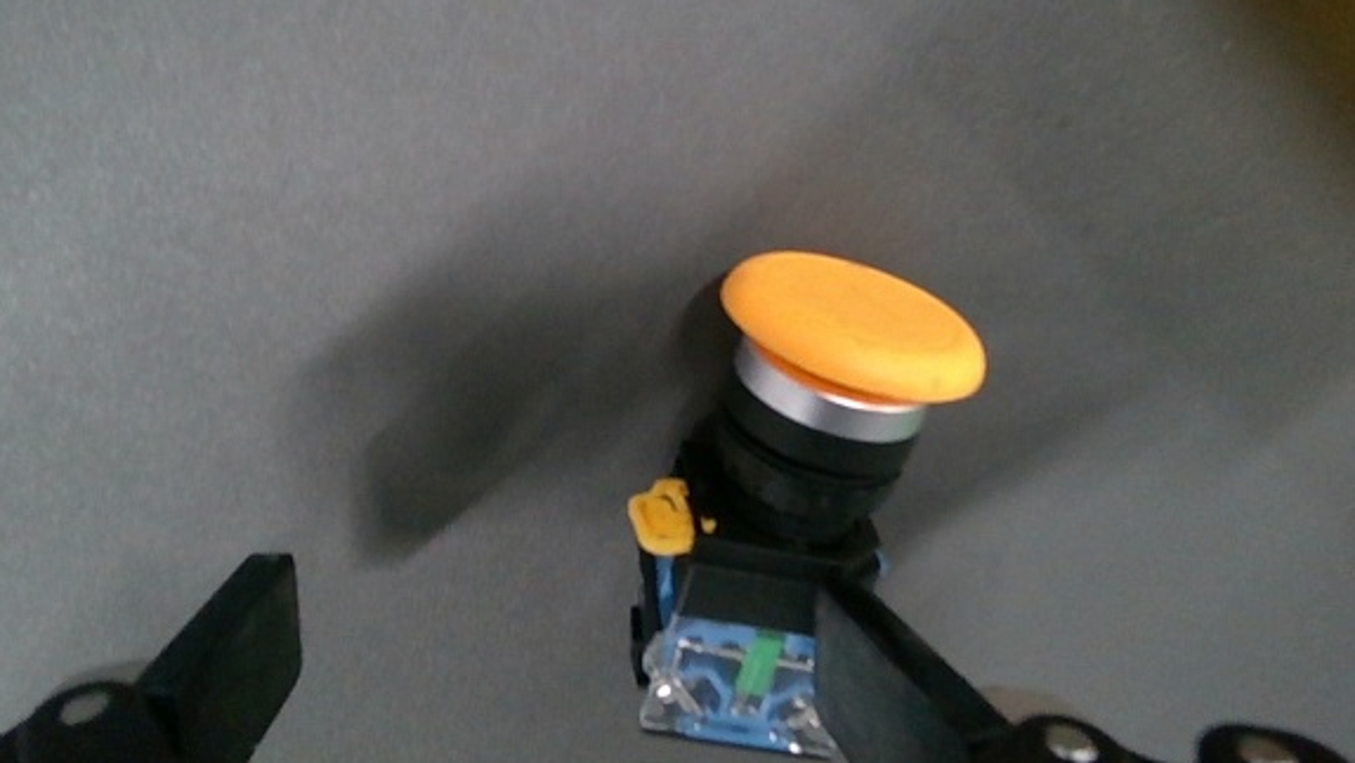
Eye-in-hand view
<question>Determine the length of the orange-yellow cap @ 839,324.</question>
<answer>39 millimetres</answer>
